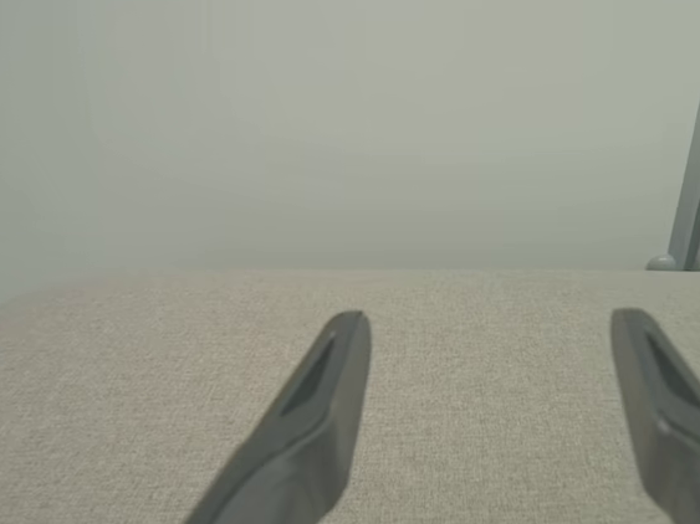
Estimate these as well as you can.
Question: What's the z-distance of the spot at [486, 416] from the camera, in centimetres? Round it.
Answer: Approx. 31 centimetres

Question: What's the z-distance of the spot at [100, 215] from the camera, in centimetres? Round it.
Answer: Approx. 81 centimetres

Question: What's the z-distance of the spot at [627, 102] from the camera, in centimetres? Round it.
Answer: Approx. 66 centimetres

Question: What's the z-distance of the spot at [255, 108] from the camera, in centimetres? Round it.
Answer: Approx. 73 centimetres

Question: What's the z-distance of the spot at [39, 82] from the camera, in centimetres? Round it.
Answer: Approx. 75 centimetres

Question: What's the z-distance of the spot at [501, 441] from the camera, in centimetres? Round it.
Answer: Approx. 30 centimetres

